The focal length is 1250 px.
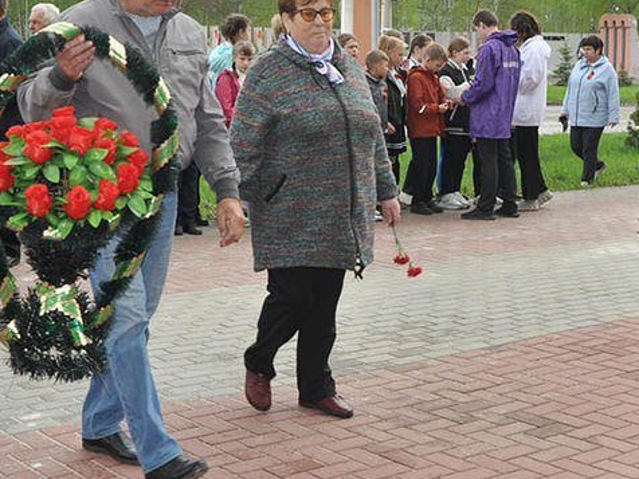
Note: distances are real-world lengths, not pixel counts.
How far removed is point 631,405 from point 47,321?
2.97 meters

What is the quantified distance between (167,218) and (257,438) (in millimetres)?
1256

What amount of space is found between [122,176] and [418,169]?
9596 millimetres

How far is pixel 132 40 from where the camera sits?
16.0 ft

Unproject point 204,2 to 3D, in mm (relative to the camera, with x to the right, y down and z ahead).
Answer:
(-5667, -11742, 61660)

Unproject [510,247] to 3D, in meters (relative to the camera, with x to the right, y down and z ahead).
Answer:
(1.77, 0.07, 11.58)

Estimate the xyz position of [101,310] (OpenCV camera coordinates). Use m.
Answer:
(-0.80, 0.26, 4.66)

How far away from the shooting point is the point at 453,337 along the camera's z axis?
773 cm

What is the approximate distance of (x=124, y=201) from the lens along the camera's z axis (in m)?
4.52

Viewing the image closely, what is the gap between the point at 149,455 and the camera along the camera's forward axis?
15.9 feet

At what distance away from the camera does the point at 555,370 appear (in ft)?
22.5

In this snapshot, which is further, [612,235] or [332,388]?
[612,235]

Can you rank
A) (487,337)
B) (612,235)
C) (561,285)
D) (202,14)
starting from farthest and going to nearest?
(202,14)
(612,235)
(561,285)
(487,337)

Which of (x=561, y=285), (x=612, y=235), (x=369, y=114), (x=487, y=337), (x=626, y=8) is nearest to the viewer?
(x=369, y=114)

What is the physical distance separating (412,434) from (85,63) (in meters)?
2.30

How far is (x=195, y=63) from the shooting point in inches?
202

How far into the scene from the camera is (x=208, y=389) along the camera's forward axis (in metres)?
6.50

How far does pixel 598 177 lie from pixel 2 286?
13.2m

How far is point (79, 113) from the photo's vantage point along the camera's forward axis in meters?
4.81

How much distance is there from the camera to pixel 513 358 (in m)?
7.16

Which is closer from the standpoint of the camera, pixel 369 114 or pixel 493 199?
pixel 369 114

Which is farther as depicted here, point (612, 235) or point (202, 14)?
point (202, 14)

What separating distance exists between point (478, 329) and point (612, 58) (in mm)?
49825
